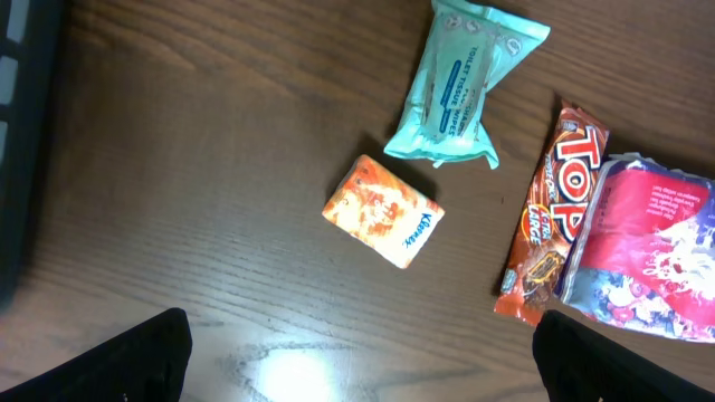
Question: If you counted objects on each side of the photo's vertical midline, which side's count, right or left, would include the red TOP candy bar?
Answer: right

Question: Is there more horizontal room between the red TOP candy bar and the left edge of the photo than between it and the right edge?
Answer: yes

